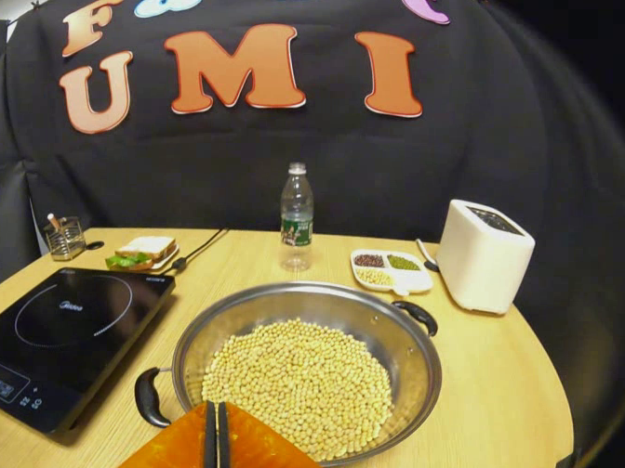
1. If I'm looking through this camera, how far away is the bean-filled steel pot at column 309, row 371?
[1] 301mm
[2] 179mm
[1] 301mm
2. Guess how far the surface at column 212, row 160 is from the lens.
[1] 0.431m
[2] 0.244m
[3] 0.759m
[3] 0.759m
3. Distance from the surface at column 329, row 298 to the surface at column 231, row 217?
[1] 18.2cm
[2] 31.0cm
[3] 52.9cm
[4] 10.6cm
[3] 52.9cm
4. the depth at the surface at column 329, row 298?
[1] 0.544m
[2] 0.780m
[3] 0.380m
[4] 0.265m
[3] 0.380m
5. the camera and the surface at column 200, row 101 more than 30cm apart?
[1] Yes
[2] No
[1] Yes
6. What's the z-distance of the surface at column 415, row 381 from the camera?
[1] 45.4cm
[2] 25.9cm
[2] 25.9cm
